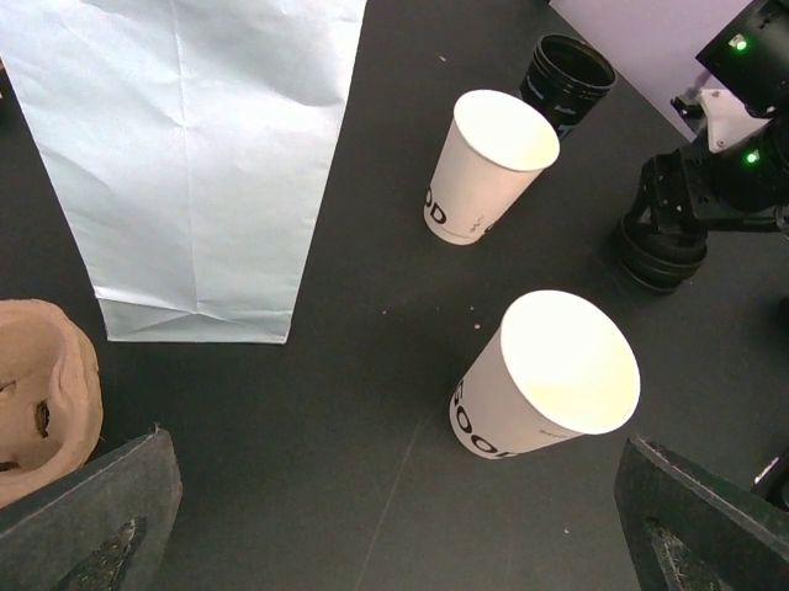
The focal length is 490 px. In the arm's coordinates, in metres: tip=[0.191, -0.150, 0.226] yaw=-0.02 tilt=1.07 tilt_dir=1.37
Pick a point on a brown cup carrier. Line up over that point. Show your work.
Brown cup carrier: pixel (51, 394)
Where the gripper would land: (282, 568)
Offset right in the image ≈ -0.130 m
Offset up in the image ≈ 0.068 m
Image right, in the arm's axes = (cos(yaw), sin(yaw)) = (cos(-0.02), sin(-0.02)) = (1.000, -0.020)
Image up, in the arm's axes = (-sin(yaw), cos(yaw)) = (0.020, 1.000)
Move = offset right × image right + offset up × image up = -0.130 × (1.000, -0.020) + 0.068 × (0.020, 1.000) = (-0.129, 0.071) m
New position = tip + move = (0.191, -0.150) + (-0.129, 0.071) = (0.062, -0.079) m
Distance to move = √((-0.129)² + 0.071²) = 0.147 m
Already lined up (within 0.02 m)? 0.147 ≥ 0.02, so no
